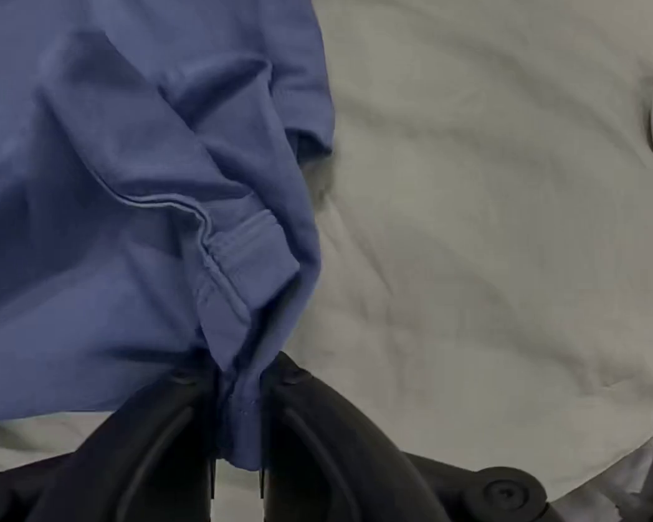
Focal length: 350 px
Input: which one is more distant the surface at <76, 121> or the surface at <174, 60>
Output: the surface at <174, 60>
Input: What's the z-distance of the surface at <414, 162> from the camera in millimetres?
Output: approx. 134 mm
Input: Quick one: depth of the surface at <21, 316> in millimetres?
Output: approx. 100 mm
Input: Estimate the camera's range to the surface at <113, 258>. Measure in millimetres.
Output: approx. 105 mm
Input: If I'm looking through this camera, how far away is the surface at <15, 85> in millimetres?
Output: approx. 98 mm
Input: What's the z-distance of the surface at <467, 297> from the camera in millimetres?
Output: approx. 132 mm
